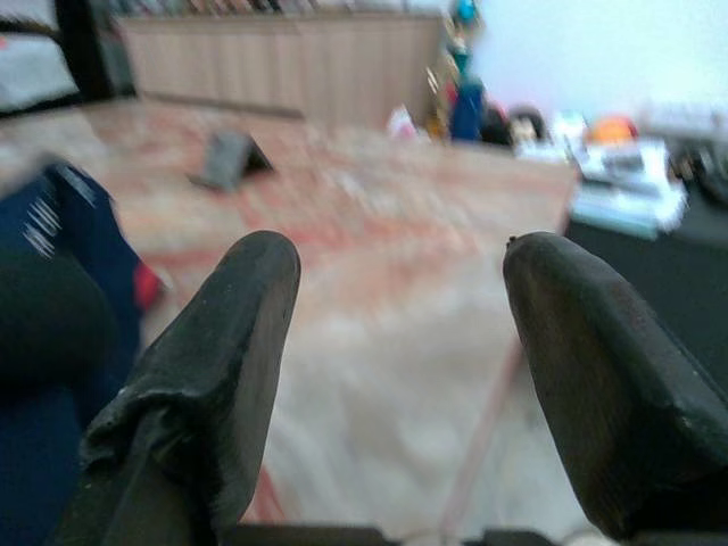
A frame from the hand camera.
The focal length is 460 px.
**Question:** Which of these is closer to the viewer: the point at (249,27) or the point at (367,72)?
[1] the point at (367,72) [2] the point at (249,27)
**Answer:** 2

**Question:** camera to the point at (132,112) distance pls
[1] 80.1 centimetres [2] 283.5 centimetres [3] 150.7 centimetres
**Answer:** 1

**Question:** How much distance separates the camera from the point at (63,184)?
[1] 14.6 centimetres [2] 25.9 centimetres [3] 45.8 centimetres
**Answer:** 2

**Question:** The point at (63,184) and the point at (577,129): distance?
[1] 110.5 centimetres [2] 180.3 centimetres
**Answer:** 1

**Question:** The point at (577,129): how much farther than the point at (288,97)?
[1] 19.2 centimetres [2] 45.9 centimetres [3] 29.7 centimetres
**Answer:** 1

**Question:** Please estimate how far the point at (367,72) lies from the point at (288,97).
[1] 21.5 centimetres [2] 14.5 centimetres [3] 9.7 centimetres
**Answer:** 1

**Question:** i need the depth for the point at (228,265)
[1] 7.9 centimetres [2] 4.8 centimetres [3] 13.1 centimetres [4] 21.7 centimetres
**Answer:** 1

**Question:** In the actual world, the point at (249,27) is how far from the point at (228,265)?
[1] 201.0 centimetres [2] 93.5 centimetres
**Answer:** 2

